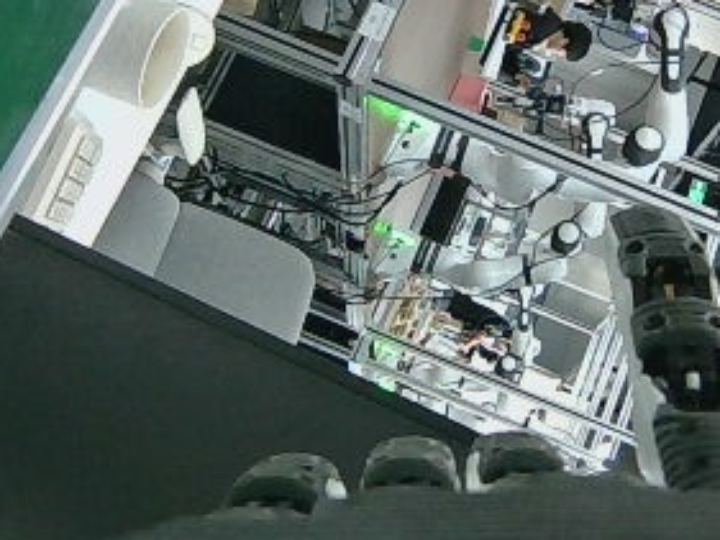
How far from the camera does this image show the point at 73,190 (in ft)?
3.32

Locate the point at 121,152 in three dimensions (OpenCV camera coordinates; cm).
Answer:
(-22.9, -11.4, 115.8)

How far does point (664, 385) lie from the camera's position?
7.73 inches

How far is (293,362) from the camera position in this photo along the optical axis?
1.629 feet

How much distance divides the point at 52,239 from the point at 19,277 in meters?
0.02

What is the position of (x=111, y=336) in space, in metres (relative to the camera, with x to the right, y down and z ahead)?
(-0.107, 0.028, 0.524)

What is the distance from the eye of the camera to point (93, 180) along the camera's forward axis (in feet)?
3.59

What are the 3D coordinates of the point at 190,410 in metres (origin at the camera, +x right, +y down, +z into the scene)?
(-0.073, 0.061, 0.528)

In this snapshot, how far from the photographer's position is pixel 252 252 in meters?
1.97

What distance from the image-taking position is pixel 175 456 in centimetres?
54.6

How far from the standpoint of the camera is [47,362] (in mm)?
546

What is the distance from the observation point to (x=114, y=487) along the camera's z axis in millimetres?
573

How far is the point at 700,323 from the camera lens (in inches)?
8.02
